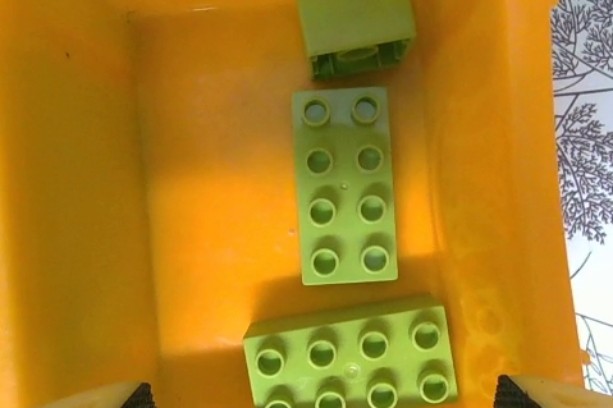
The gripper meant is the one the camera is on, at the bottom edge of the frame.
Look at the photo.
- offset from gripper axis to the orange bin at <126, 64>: 6.4 centimetres left, then 4.6 centimetres up
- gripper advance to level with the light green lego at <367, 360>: 5.0 centimetres
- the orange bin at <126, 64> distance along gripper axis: 10.0 centimetres
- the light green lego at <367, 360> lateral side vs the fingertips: Right
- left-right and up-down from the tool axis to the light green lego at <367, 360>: 1.4 centimetres right, then 3.4 centimetres down
